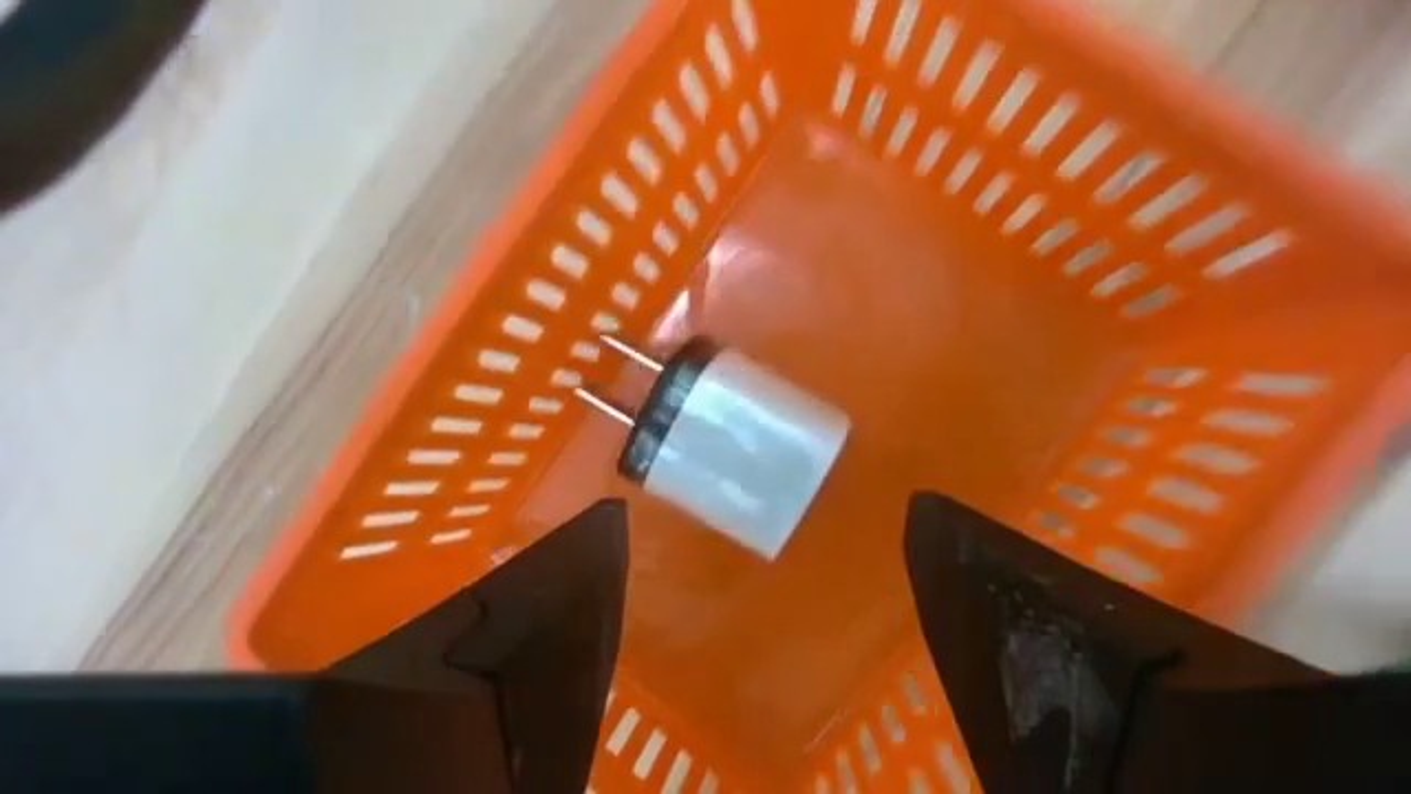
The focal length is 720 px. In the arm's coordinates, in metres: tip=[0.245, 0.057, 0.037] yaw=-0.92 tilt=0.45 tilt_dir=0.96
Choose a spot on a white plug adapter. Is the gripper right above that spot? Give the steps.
White plug adapter: pixel (739, 442)
Spot straight below the gripper: (782, 519)
Error right in the picture: about -0.007 m
Error up in the picture: about 0.014 m
Picture right, in the arm's axes = (cos(yaw), sin(yaw)) = (cos(-0.92), sin(-0.92)) = (0.606, -0.796)
Picture up, in the arm's axes = (-sin(yaw), cos(yaw)) = (0.796, 0.606)
Move = error right * picture right + error up * picture up = -0.007 * (0.606, -0.796) + 0.014 * (0.796, 0.606) = (0.007, 0.014) m
Goal = tip + move = (0.245, 0.057) + (0.007, 0.014) = (0.252, 0.071) m
Length of the move = sqrt(0.007^2 + 0.014^2) = 0.016 m
Lined up (within 0.02 m)? 0.016 < 0.02, so yes
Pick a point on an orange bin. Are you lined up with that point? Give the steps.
Orange bin: pixel (1004, 331)
Spot straight below the gripper: (782, 519)
Error right in the picture: about 0.046 m
Error up in the picture: about 0.037 m
Picture right, in the arm's axes = (cos(yaw), sin(yaw)) = (cos(-0.92), sin(-0.92)) = (0.606, -0.796)
Picture up, in the arm's axes = (-sin(yaw), cos(yaw)) = (0.796, 0.606)
Move = error right * picture right + error up * picture up = 0.046 * (0.606, -0.796) + 0.037 * (0.796, 0.606) = (0.057, -0.014) m
Goal = tip + move = (0.245, 0.057) + (0.057, -0.014) = (0.302, 0.043) m
Length of the move = sqrt(0.057^2 + (-0.014)^2) = 0.059 m
Lined up (within 0.02 m)? 0.059 >= 0.02, so no
